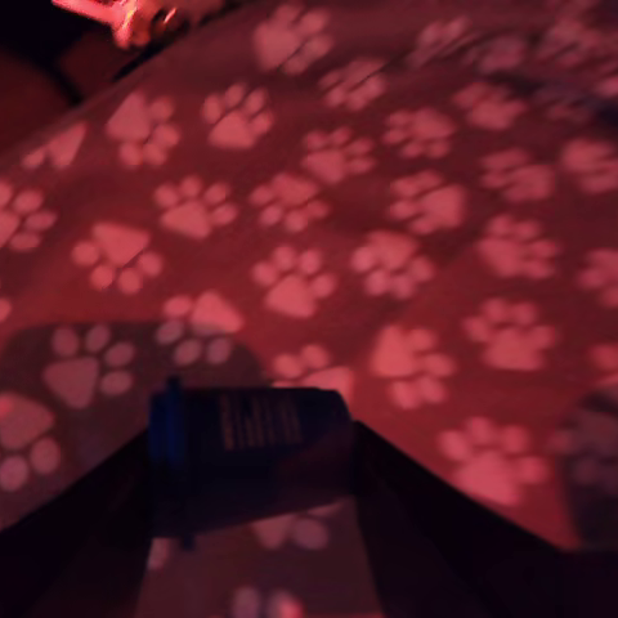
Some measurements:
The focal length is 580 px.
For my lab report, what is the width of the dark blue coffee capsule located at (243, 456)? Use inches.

~1.0 in

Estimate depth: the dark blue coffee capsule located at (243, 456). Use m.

~0.110 m

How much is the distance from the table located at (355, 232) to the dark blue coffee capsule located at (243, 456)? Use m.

~0.161 m

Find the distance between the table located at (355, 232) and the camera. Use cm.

~25.0 cm

